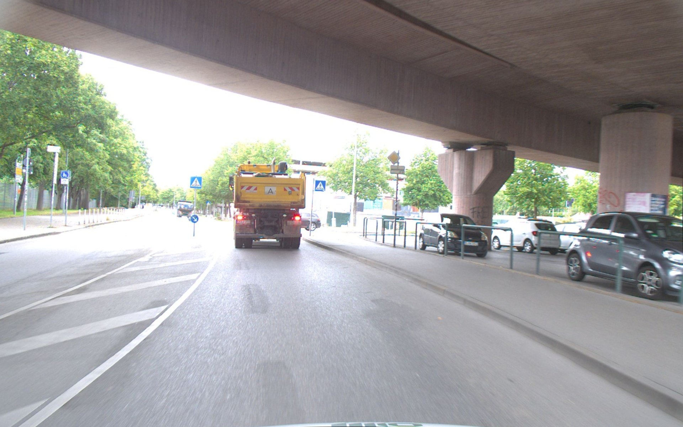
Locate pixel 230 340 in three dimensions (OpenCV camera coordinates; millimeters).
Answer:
(-1379, 1470, 6799)

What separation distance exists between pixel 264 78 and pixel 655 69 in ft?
37.3

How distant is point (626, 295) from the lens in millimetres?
9976

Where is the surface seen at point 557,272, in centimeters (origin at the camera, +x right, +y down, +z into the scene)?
(536, 152, 1460)

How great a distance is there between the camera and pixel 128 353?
20.1ft

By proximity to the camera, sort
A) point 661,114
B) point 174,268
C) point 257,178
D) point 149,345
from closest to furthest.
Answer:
1. point 149,345
2. point 174,268
3. point 661,114
4. point 257,178

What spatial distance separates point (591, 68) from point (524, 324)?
32.8ft

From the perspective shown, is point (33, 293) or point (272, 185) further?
point (272, 185)

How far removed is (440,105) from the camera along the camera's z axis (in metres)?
24.3

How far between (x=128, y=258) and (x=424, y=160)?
170 ft

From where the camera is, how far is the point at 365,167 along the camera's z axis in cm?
6197

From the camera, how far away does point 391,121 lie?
24.7 metres

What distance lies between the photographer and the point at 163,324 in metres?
7.57

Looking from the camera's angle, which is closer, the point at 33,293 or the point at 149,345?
the point at 149,345

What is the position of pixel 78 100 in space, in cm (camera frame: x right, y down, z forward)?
(-1671, -651, 3571)

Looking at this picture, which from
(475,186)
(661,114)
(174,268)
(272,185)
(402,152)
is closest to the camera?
(174,268)

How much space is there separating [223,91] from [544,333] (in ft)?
57.4

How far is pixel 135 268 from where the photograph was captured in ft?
45.6

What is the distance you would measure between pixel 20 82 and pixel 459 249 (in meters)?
23.6

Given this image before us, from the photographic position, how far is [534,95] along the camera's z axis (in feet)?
85.7

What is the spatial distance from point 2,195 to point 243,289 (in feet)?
141

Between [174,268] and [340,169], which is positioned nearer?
[174,268]

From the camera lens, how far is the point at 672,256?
33.1 feet
